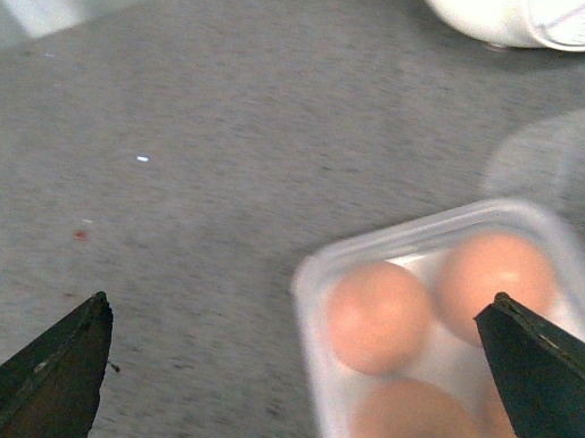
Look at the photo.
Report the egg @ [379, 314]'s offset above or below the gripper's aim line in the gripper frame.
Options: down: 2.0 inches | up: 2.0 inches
down: 2.0 inches
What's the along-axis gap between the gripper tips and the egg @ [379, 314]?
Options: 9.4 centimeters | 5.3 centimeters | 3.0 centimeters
5.3 centimeters
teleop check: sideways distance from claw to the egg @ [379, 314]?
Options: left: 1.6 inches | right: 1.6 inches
right: 1.6 inches
